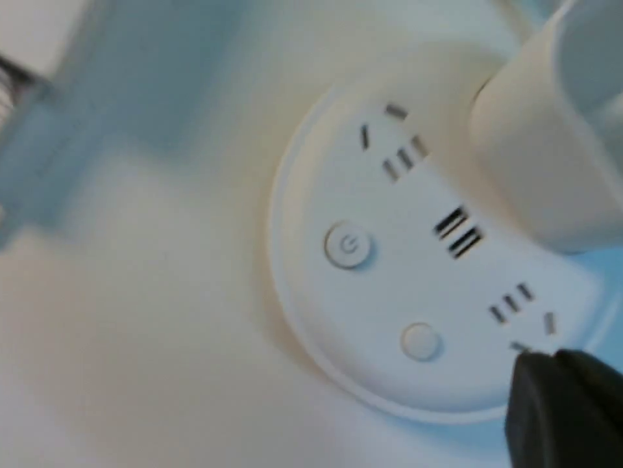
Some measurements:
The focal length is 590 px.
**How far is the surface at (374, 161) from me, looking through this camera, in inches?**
8.0 in

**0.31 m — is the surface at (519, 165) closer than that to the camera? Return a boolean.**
true

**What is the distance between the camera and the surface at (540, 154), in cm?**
16.8 cm

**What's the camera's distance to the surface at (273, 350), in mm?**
232 mm

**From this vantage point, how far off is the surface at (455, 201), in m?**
0.205 m

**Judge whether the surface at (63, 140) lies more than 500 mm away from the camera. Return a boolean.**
false

